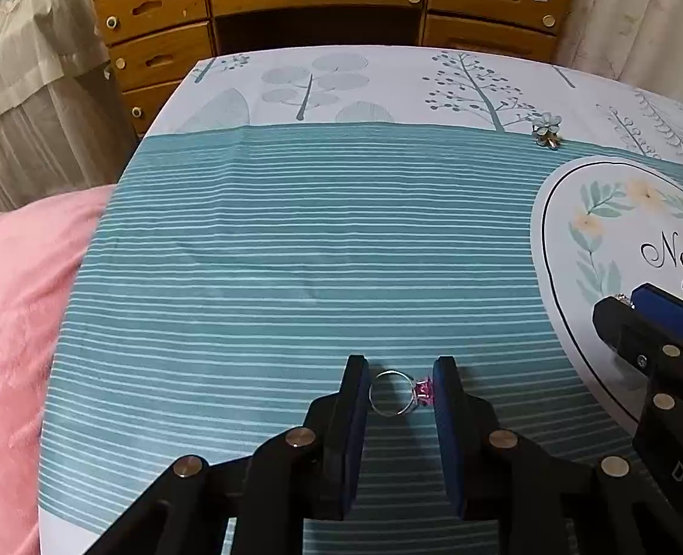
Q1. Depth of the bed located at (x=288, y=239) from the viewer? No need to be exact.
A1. ~7 in

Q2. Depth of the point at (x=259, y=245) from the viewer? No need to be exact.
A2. ~6 in

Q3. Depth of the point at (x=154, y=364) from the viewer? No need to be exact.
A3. ~5 in

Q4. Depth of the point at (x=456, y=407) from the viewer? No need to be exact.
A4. ~3 in

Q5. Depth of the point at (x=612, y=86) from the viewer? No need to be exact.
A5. ~10 in

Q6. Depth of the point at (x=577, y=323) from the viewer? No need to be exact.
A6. ~5 in

